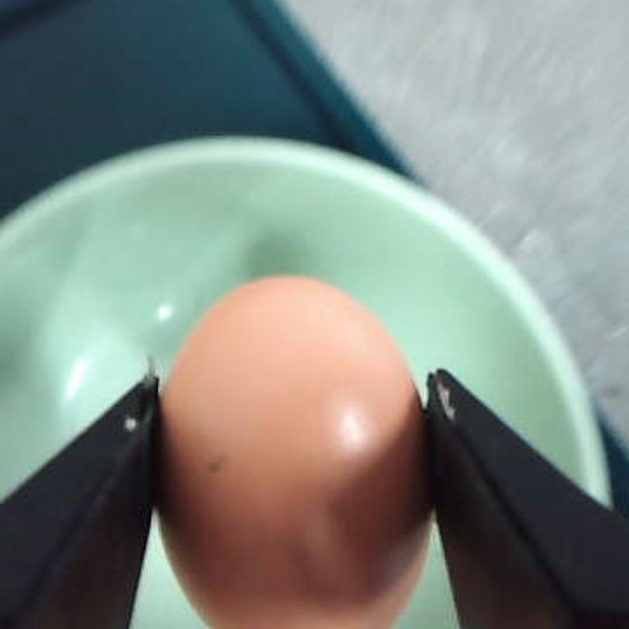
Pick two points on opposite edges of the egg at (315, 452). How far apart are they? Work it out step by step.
True size ≈ 3.6 cm
Opposite edges: (160, 452), (426, 452)
Size in the image = 426 - 160 = 266 px
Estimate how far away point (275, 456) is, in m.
0.098
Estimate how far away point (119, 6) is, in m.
0.240
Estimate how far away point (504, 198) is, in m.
0.240
